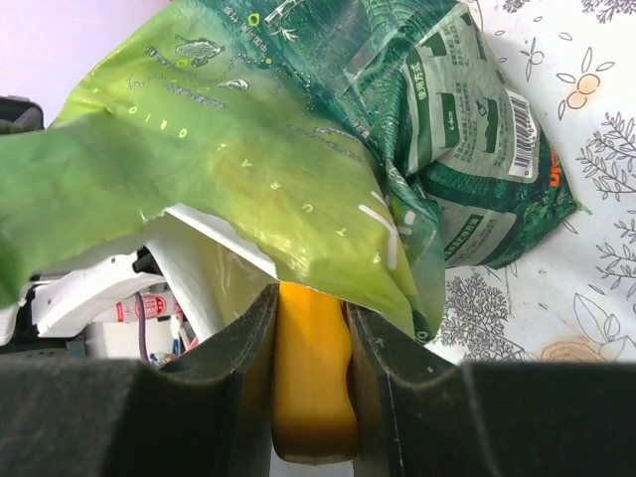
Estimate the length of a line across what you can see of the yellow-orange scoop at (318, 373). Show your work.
Real span: about 1.8 cm
Edge pixels: (274, 373), (346, 373)
Apparent span = 346 - 274 = 72 px
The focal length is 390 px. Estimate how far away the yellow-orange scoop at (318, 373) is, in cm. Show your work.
Distance = focal length * real span / apparent span = 390 * 1.8 / 72 = 9.8 cm
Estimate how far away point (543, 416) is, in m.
0.032
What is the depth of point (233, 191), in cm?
12.8
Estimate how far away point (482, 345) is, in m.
0.243
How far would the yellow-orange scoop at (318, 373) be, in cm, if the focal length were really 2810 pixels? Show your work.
Distance = focal length * real span / apparent span = 2810 * 1.8 / 72 = 70.2 cm
